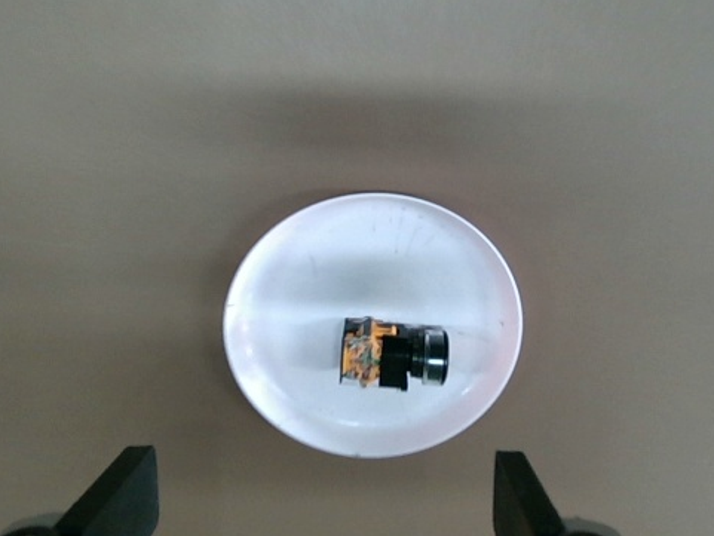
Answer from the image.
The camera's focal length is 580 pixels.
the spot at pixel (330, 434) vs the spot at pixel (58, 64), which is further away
I think the spot at pixel (330, 434).
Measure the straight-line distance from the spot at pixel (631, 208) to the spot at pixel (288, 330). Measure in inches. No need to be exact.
Best guess: 9 inches.
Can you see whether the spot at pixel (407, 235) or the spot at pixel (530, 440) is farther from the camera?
The spot at pixel (530, 440) is farther.
